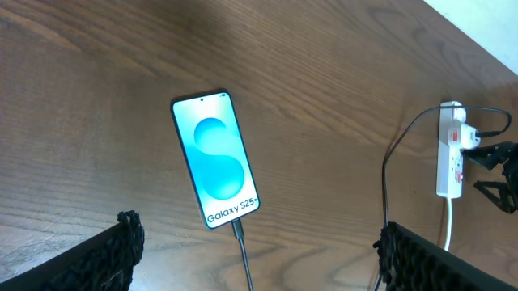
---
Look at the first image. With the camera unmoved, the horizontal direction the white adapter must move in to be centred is left.
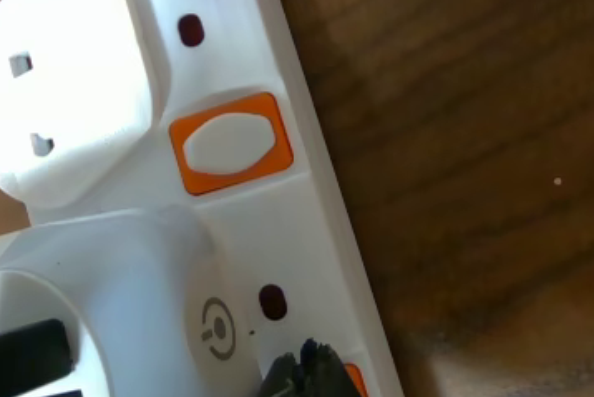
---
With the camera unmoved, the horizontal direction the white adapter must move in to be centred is right.
